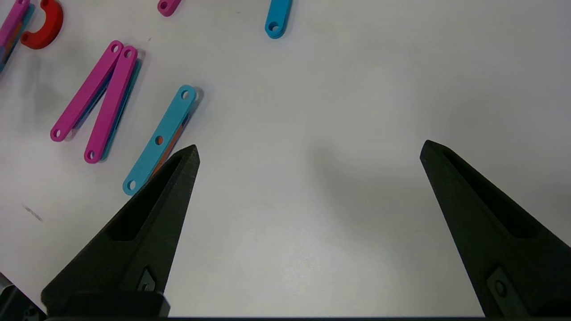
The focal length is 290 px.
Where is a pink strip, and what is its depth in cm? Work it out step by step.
Pixel: (88, 90)
Edge pixels: (53, 140), (121, 42)
Size in the image = sqrt((121 - 53)^2 + (140 - 42)^2) = 119 px
True size ≈ 12.9 cm
Depth = focal length * true size / size in the image = 290 * 12.9 / 119 = 31.4 cm
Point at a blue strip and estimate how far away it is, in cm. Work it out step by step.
Pixel: (175, 116)
Edge pixels: (129, 195), (192, 88)
Size in the image = sqrt((192 - 129)^2 + (195 - 88)^2) = 124 px
True size ≈ 11.7 cm
Depth = focal length * true size / size in the image = 290 * 11.7 / 124 = 27.4 cm
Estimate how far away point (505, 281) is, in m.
0.07
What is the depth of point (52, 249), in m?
0.30
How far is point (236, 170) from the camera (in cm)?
26.0
